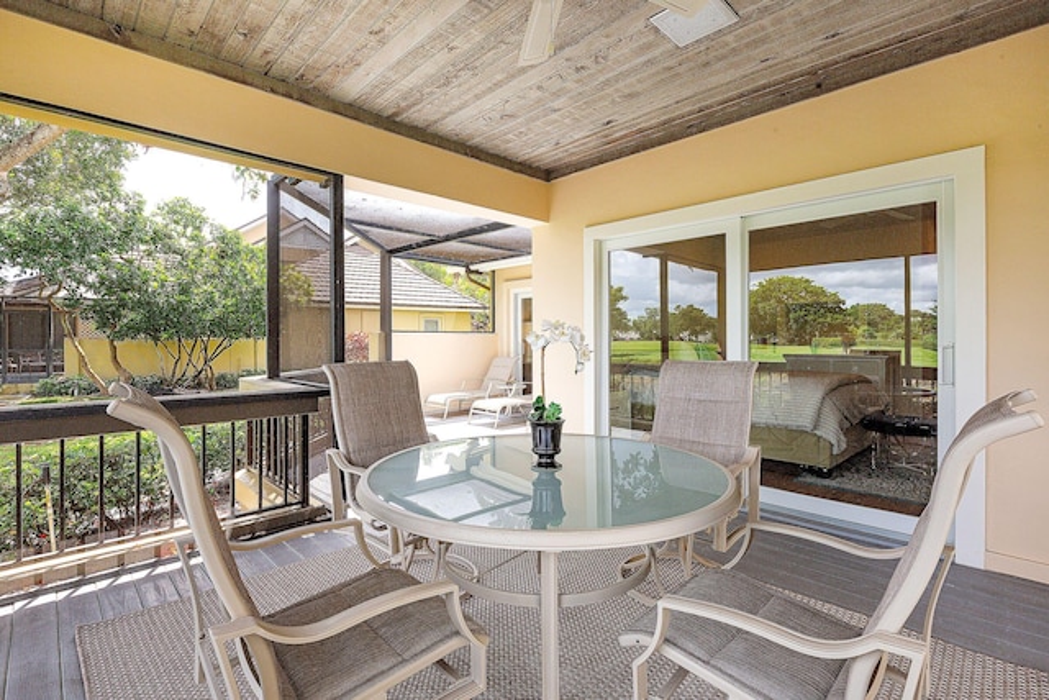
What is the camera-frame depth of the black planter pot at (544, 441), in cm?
203.9
